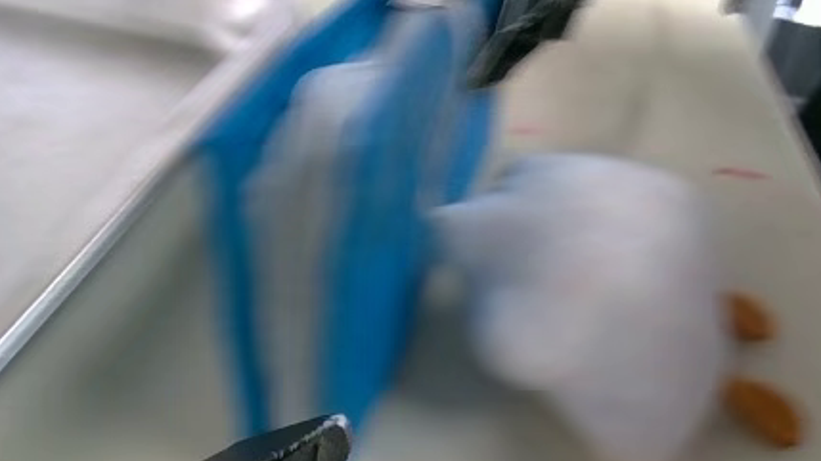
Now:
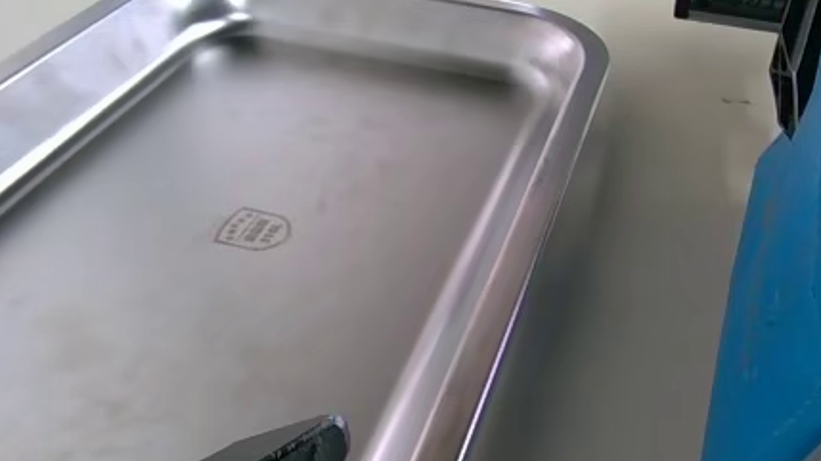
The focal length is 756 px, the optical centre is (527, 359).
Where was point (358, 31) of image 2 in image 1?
out of view
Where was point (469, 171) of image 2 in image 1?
[125, 128]
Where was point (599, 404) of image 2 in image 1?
[205, 361]
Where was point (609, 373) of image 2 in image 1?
hidden
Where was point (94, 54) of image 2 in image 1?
out of view
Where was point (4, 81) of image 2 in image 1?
out of view
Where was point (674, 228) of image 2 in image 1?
hidden
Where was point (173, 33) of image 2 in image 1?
out of view
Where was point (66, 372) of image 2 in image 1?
out of view
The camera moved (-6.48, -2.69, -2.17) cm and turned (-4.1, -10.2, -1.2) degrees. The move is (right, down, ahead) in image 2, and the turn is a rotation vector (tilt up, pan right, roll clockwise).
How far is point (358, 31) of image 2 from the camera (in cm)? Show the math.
Same point in image 1: out of view, so can't triangulate
Estimated depth ≈ 33.4 cm
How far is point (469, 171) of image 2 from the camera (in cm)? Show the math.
Same point in image 1: (125, 128)
Lens distortion: small
Without the rotation = (125, 128) rotated by (4.1, 10.2, 1.2) degrees = (282, 80)
Shift in x = 282 - 469 = -187 px
Pixels from centre = 282 - 527 = -245 px
Depth = (focal length × move right - pixels from centre × move ahead) / shift = (756 × (-6.48) - (-245) × (-2.17)) / (-187) = (-4898.88 - 531.65) / (-187) = -5430.53 / (-187) = 29.0 cm
